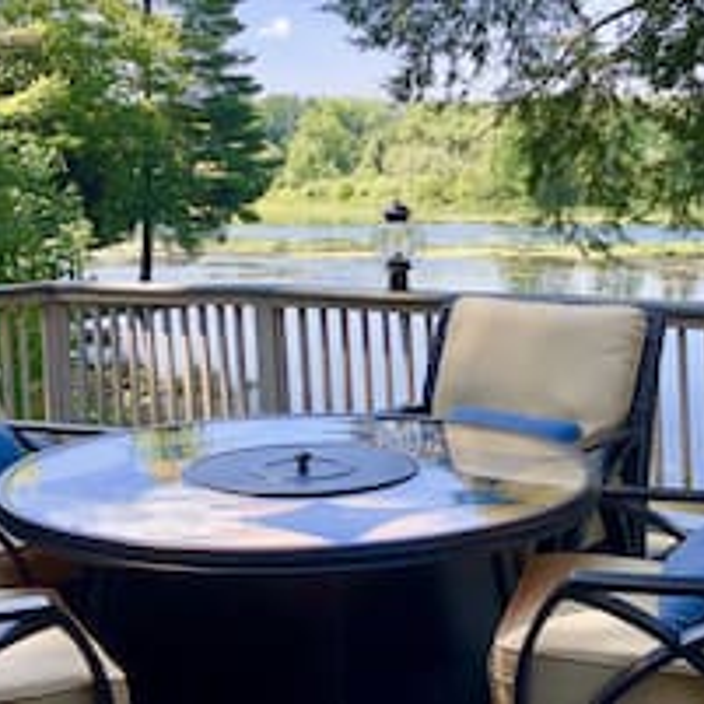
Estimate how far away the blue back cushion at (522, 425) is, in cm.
387.0
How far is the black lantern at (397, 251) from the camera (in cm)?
543.0
